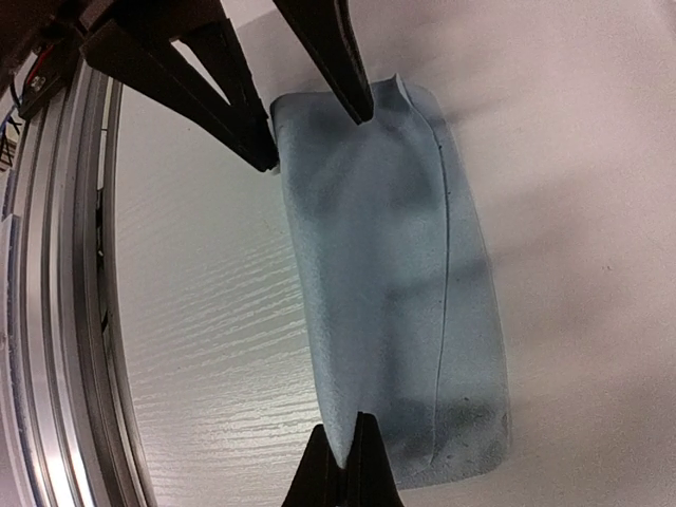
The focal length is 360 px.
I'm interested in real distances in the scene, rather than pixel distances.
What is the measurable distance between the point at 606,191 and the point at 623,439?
84mm

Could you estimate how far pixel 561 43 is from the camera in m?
0.116

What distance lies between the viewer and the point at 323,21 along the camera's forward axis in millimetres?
83

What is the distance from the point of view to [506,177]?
0.112m

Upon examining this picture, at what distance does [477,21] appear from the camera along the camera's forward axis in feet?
0.424

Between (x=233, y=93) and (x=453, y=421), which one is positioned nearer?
(x=453, y=421)

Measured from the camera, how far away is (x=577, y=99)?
10.9cm

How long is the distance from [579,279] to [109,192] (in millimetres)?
224

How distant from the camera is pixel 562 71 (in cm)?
11.3

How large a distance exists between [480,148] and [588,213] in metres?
0.045

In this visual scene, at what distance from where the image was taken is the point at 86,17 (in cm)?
7.1

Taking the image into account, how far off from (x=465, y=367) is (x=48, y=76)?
0.336 meters

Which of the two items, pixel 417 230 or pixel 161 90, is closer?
pixel 161 90

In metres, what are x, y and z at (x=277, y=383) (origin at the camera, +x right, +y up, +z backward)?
(-0.018, -0.044, -0.118)

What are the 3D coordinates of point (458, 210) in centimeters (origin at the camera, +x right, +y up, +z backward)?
(4.2, 1.4, -11.3)

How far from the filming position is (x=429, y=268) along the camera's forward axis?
0.111m

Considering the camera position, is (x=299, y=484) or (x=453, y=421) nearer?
(x=299, y=484)

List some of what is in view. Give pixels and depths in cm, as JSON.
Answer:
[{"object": "folded pale blue fabric cloth", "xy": [391, 263], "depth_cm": 11.5}]
